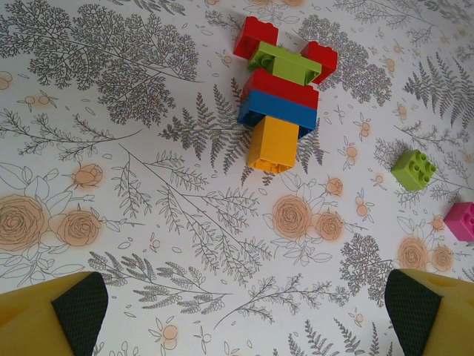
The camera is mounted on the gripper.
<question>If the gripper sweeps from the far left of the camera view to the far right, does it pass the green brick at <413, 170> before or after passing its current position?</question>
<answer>after</answer>
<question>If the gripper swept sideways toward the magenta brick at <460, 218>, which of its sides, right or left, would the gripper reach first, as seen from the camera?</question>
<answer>left</answer>
